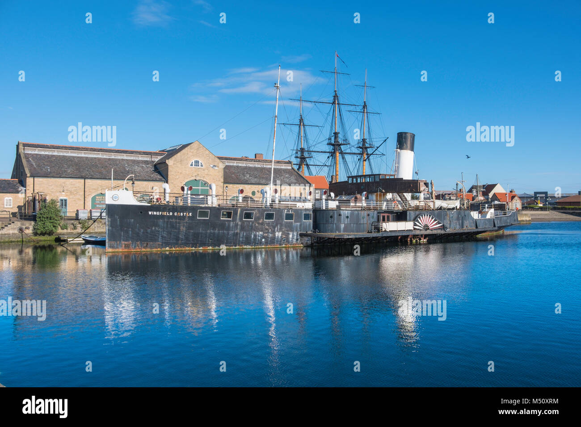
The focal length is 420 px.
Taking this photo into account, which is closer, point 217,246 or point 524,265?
point 524,265

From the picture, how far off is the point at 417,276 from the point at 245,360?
1955 centimetres

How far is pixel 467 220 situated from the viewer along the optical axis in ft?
209

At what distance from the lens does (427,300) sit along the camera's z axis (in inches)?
941

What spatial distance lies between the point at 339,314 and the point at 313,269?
1307 centimetres

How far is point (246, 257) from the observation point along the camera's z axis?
40.0 meters

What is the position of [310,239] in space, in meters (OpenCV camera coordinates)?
(2.43, 3.12, 50.06)

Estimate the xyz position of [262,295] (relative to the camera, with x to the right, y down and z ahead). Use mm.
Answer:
(-1668, 4847, 24656)

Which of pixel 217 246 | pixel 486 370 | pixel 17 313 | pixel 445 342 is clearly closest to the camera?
pixel 486 370

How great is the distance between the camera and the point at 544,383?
13594mm

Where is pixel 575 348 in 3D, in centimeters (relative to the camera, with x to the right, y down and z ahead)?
(1134, 536, 1669)

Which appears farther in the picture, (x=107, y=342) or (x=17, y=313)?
(x=17, y=313)

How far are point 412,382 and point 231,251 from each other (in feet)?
104

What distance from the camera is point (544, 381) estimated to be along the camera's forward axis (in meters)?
13.7

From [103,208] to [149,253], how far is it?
1990cm

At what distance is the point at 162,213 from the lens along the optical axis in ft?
136

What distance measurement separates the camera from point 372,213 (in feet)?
174

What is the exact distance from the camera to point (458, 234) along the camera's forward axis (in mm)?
61375

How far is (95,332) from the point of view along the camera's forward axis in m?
17.8

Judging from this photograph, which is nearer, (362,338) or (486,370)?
(486,370)

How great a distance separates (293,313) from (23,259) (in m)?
27.4

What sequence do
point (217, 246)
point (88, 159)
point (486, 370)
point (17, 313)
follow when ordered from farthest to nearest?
point (88, 159)
point (217, 246)
point (17, 313)
point (486, 370)

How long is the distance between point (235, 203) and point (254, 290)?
20.7 meters
